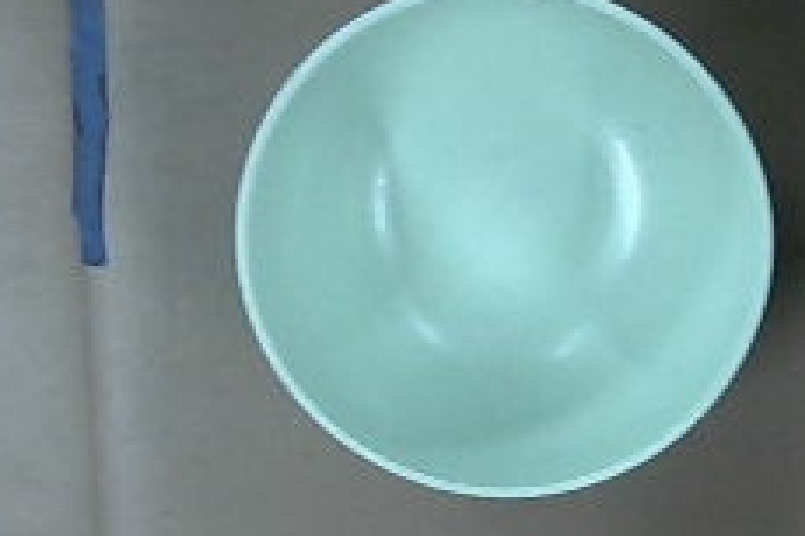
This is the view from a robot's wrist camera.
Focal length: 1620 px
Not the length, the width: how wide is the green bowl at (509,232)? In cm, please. 13.4
